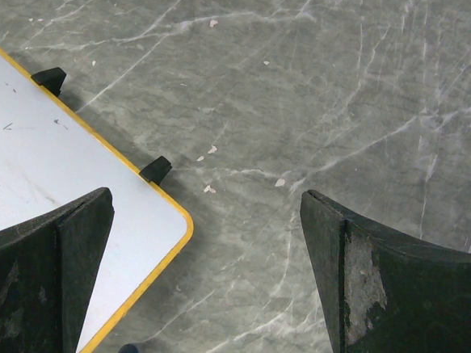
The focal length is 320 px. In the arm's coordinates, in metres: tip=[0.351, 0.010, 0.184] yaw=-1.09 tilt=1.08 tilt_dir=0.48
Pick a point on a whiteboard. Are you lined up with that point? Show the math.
Whiteboard: at (28, 157)
Where the gripper would land if it went straight down: (215, 207)
Error right in the picture: about -0.160 m
Error up in the picture: about 0.039 m
Picture right, in the arm's axes = (cos(yaw), sin(yaw)) = (cos(-1.09), sin(-1.09)) = (0.462, -0.887)
Picture up, in the arm's axes = (-sin(yaw), cos(yaw)) = (0.887, 0.462)
Move = error right * picture right + error up * picture up = -0.160 * (0.462, -0.887) + 0.039 * (0.887, 0.462) = (-0.039, 0.160) m
Goal = tip + move = (0.351, 0.010) + (-0.039, 0.160) = (0.312, 0.170) m
Distance to move = sqrt((-0.039)^2 + 0.160^2) = 0.165 m
Lined up (within 0.02 m)? 0.165 >= 0.02, so no
